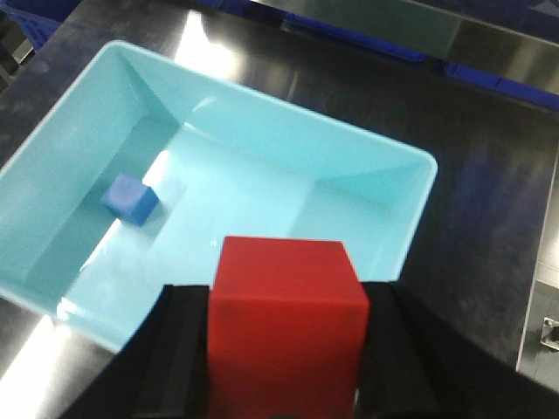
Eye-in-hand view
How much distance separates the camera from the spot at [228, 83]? 38.5 cm.
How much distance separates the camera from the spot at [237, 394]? 10.1 cm.
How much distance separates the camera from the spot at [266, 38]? 54.1 cm.
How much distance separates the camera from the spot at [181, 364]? 8.4 cm.
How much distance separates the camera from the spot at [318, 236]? 42.5 cm.
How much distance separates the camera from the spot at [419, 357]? 8.8 cm.
